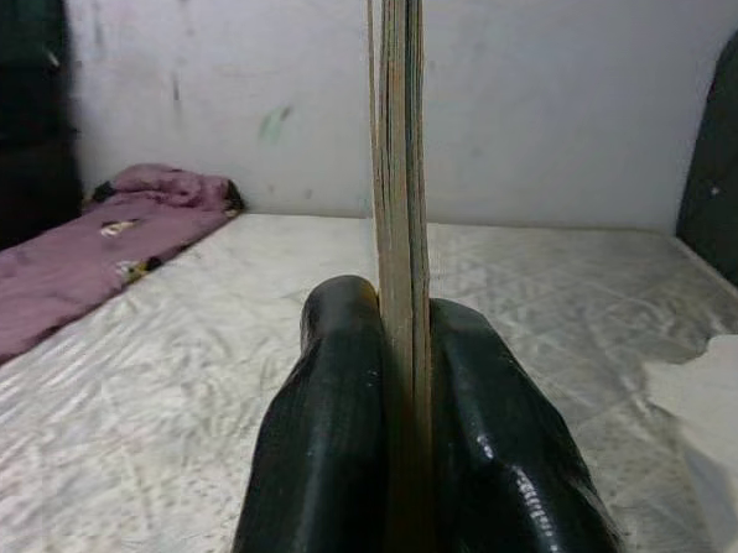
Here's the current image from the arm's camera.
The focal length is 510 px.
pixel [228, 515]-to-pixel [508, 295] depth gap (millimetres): 489
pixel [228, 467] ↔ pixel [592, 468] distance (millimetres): 457
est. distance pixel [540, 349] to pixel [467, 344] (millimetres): 856
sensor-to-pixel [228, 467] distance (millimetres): 635
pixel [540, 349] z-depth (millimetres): 873
